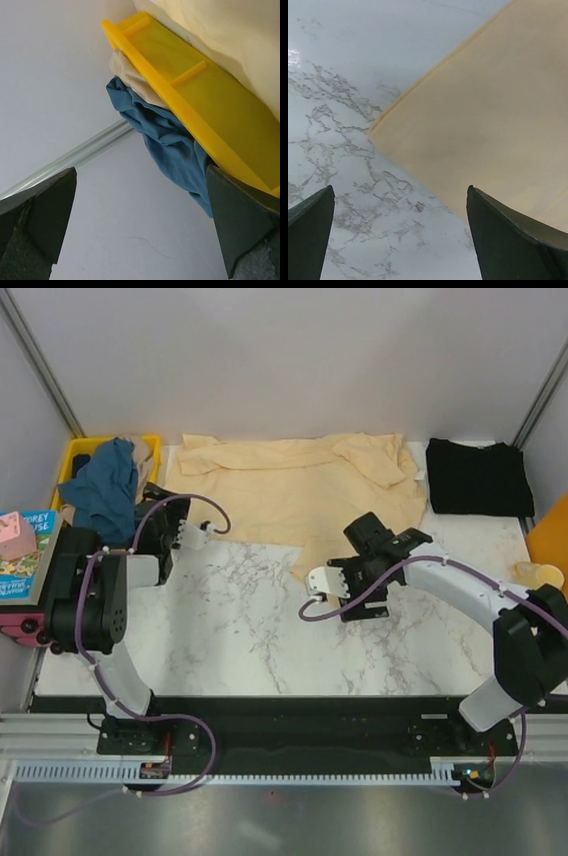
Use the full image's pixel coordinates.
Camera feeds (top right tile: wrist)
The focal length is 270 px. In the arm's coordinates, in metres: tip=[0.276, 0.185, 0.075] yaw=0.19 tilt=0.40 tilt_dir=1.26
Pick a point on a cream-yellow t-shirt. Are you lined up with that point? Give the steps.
Cream-yellow t-shirt: at (527, 125)
Spot straight below the gripper: (382, 143)
Error right in the picture ≈ 0.122 m
Error up in the picture ≈ 0.006 m
Picture right, in the arm's axes = (cos(yaw), sin(yaw)) = (cos(0.19), sin(0.19)) = (0.982, 0.189)
Picture up, in the arm's axes = (-sin(yaw), cos(yaw)) = (-0.189, 0.982)
Move = error right × picture right + error up × picture up = 0.122 × (0.982, 0.189) + 0.006 × (-0.189, 0.982) = (0.119, 0.029) m
Goal = tip + move = (0.276, 0.185) + (0.119, 0.029) = (0.395, 0.214) m
Length of the move = √(0.119² + 0.029²) = 0.122 m
Lined up (within 0.02 m)? 0.122 ≥ 0.02, so no
